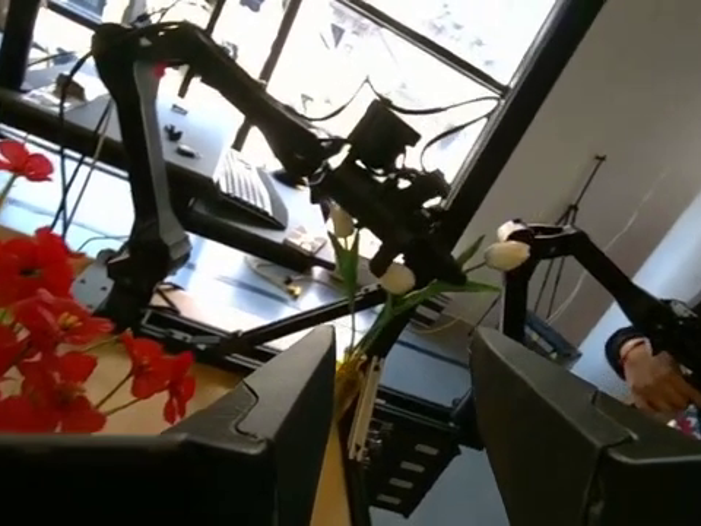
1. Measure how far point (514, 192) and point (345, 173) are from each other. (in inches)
About 111 inches apart.
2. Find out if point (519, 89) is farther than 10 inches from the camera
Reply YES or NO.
YES.
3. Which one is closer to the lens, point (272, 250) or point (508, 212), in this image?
Pretty sure it's point (272, 250).
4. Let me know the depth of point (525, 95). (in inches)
Close to 24 inches.
